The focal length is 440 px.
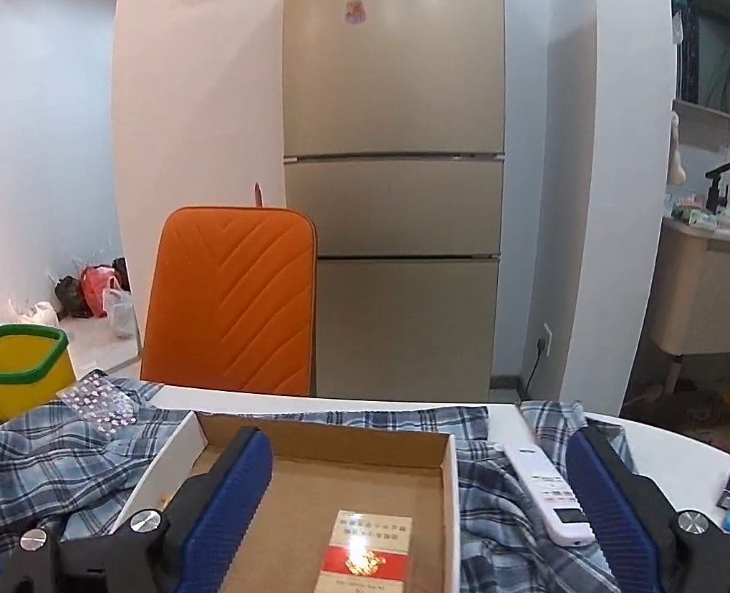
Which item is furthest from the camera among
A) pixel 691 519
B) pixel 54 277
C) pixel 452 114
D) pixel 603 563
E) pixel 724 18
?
pixel 54 277

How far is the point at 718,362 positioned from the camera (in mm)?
1532

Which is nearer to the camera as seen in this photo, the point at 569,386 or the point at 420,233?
the point at 420,233

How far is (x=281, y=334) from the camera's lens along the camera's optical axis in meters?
0.627

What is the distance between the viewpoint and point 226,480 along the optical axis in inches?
3.57

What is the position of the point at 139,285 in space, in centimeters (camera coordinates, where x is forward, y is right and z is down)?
(175.4, -99.5, -5.5)

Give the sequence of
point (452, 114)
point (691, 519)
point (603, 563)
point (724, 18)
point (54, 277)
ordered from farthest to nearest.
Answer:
point (54, 277), point (724, 18), point (452, 114), point (603, 563), point (691, 519)

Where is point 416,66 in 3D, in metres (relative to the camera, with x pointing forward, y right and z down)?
(0.894, 0.103, -0.521)

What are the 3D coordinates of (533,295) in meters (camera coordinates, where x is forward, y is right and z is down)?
(1.566, 0.628, -0.007)

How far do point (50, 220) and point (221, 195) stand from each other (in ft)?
6.221

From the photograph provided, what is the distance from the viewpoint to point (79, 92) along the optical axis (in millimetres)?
2443

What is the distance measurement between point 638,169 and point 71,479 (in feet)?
4.231

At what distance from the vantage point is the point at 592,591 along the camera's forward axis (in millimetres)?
200

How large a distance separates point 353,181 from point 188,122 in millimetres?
893

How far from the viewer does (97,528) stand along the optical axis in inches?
11.45

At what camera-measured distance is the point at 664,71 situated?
85.7cm

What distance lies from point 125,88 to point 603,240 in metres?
1.806

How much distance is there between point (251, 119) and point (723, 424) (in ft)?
7.284

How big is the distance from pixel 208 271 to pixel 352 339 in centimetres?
53.3

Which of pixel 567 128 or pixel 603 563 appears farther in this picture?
pixel 567 128

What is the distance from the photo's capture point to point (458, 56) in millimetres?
875

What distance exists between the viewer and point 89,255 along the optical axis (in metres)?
2.862

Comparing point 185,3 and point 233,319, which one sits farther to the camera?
point 185,3
